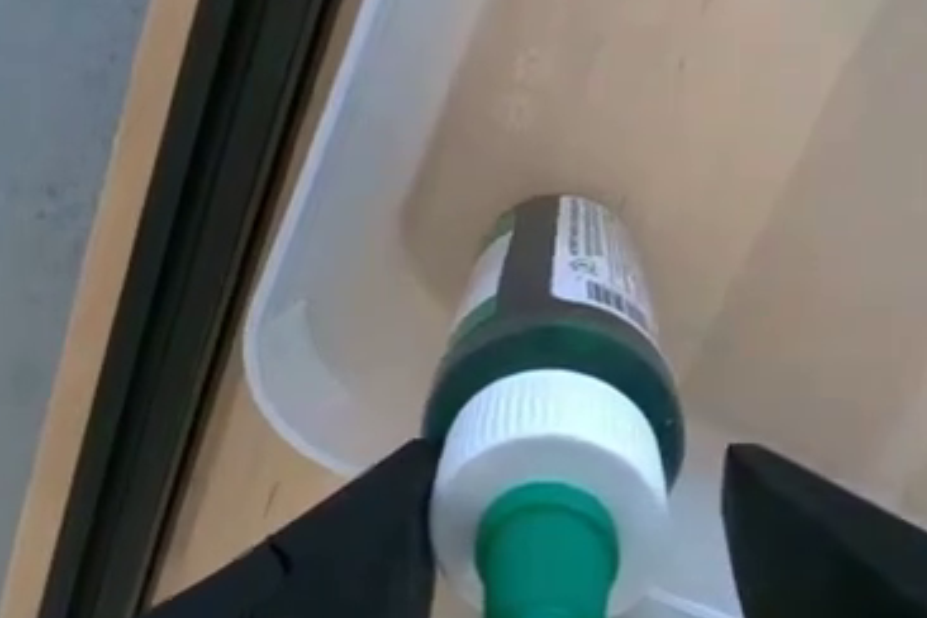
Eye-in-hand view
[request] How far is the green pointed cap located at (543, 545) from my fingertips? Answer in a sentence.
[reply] Measured from the fingertips, the green pointed cap is 3.1 cm away.
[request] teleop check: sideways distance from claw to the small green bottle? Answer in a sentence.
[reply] The off-center distance of the small green bottle from the gripper centerline is 0.5 cm left.
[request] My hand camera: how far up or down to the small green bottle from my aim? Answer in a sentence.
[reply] In the gripper frame, the vertical correction needed to align with the small green bottle is 1.9 cm up.
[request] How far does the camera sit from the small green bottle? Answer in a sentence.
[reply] In camera coordinates, the small green bottle has a depth of 8.6 cm.
